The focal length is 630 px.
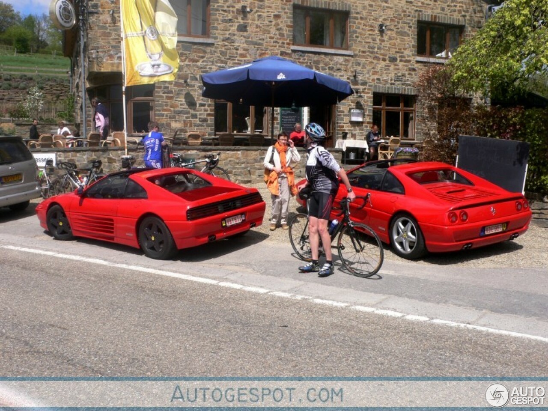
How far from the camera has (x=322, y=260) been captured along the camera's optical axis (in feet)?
29.7

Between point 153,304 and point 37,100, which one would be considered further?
point 37,100

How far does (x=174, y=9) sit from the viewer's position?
20156mm

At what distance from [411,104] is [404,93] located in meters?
0.66

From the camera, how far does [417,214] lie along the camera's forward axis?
8789 millimetres

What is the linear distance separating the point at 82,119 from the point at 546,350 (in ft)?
68.5

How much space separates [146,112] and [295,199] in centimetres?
831

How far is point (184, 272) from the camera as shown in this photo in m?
8.58

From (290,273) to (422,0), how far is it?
696 inches

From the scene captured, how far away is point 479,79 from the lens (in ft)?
39.0

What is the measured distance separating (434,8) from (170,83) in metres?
10.4

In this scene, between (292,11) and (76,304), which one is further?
(292,11)

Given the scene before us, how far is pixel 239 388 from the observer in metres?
4.67

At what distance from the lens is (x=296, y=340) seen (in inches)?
224

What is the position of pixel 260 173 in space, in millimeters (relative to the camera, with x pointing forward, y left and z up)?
(16234, 336, 831)

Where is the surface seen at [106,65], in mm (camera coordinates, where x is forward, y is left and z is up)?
(19562, 5182, 4346)

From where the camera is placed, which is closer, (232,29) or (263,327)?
(263,327)

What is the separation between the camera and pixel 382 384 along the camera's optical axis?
471 centimetres

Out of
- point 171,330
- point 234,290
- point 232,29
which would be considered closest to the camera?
point 171,330

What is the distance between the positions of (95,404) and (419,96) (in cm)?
1947

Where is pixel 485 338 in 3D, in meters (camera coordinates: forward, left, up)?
(5.77, -1.93, -1.22)

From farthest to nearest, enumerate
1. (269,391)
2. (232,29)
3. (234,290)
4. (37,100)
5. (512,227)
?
(37,100) → (232,29) → (512,227) → (234,290) → (269,391)

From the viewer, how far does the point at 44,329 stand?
6.02 meters
